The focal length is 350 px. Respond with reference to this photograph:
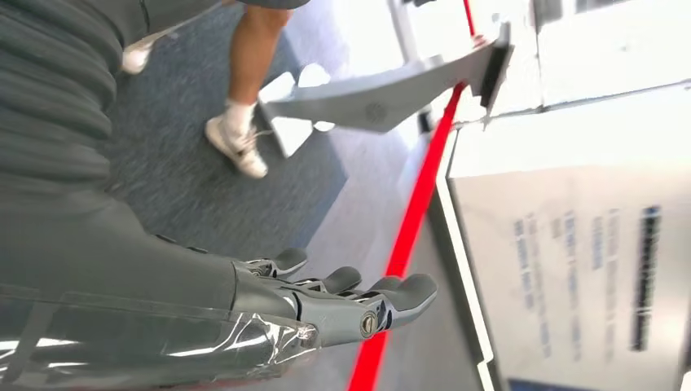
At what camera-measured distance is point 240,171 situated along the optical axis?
1395 mm

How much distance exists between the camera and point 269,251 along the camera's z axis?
5.047 feet

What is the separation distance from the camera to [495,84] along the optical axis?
110.0cm
